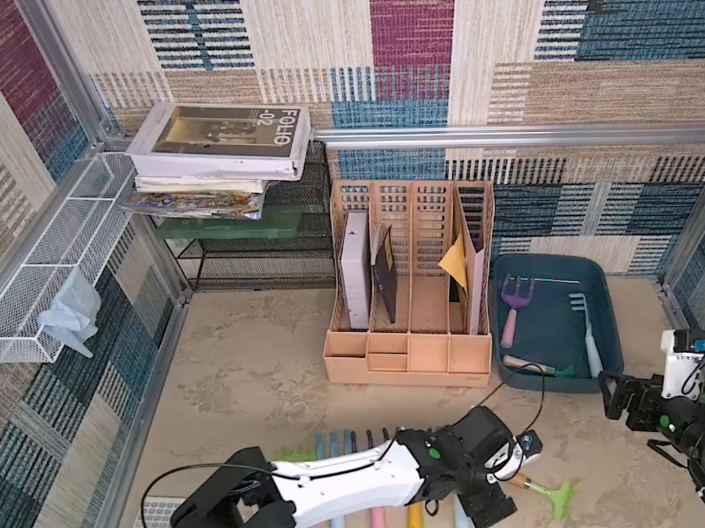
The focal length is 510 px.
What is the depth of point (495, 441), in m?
0.664
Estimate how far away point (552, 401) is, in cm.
103.0
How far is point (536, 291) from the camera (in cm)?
120.3
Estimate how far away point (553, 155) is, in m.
1.030
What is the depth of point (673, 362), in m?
0.671
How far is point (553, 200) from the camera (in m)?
1.118
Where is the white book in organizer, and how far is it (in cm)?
(355, 256), 98.8 cm
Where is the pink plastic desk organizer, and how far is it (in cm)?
(434, 345), 102.5 cm
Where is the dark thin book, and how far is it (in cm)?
(384, 261), 112.7 cm
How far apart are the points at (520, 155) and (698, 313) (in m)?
0.560
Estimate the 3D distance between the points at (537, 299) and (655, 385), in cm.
53.6
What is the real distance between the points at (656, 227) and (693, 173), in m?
0.141
